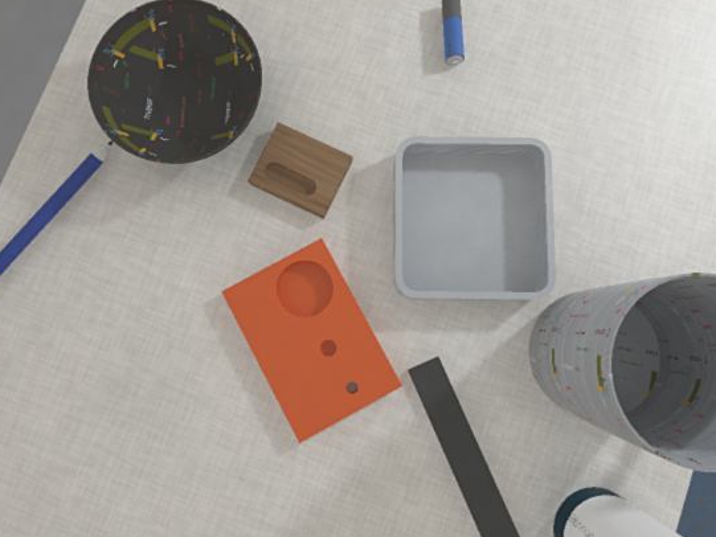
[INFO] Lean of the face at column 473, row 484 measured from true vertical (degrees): 90
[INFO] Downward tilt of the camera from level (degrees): 83
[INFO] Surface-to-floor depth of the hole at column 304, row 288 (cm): 0.8
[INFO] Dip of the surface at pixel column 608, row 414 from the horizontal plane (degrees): 89
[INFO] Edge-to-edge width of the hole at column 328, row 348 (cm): 1.2
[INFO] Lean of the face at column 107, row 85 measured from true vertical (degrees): 36
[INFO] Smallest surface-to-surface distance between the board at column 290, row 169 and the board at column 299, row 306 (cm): 1.6
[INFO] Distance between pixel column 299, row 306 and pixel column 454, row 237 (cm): 12.5
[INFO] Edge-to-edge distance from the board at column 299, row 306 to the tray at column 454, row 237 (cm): 3.0
